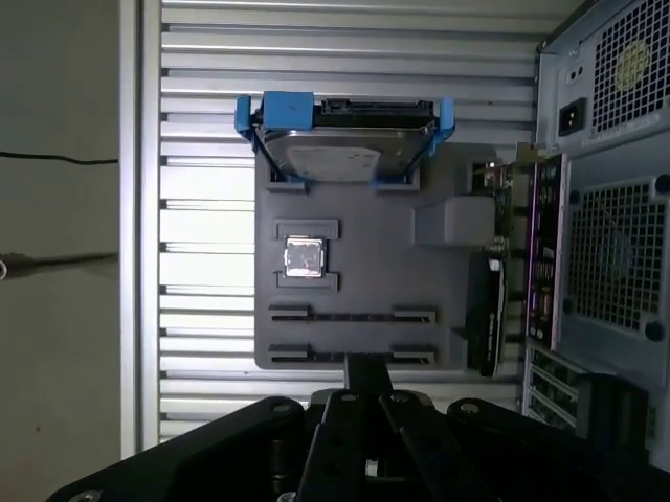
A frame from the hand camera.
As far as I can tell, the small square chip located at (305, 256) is 36.1 cm from the camera.
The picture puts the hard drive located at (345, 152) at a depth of 26.2 cm.
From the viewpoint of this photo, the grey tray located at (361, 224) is 37.1 cm away.
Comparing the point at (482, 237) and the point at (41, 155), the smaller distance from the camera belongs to the point at (482, 237).
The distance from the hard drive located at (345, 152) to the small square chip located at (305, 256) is 12.3 cm.
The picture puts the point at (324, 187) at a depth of 36.8 cm.
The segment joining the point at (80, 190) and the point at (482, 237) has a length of 124.4 cm.
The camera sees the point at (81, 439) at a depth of 120.2 cm.
